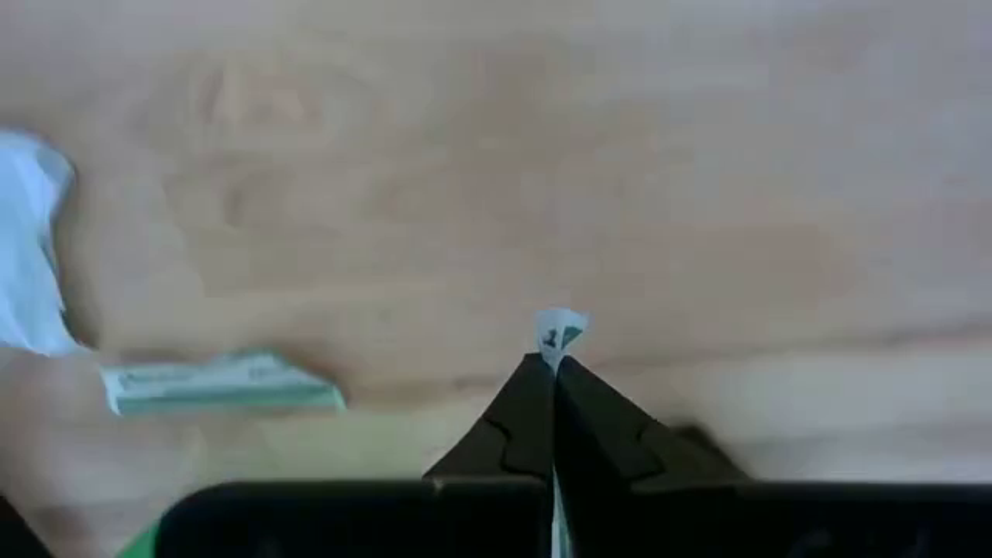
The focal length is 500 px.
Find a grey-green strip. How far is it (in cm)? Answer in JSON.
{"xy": [219, 382], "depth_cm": 18.8}
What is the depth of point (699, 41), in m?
0.142
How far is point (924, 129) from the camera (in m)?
0.154
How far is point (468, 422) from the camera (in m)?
0.203
